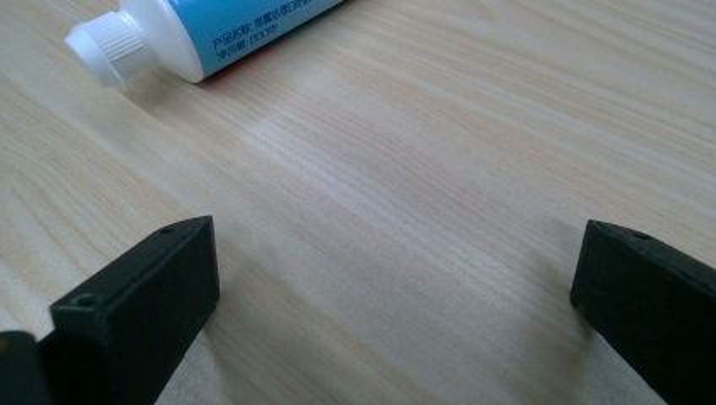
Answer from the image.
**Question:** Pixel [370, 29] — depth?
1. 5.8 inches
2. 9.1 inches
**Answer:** 1.

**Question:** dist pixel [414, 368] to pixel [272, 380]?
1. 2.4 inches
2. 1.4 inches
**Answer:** 2.

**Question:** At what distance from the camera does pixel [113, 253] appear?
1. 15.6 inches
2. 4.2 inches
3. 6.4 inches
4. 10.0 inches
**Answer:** 2.

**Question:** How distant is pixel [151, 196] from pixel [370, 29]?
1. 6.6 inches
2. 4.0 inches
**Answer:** 2.

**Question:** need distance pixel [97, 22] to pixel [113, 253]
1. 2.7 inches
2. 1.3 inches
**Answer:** 1.

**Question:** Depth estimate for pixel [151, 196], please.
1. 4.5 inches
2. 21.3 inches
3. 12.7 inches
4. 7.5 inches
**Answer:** 1.

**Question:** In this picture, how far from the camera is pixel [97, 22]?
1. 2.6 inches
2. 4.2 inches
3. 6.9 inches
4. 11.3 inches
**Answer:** 2.

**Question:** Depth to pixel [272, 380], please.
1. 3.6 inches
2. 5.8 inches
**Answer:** 1.

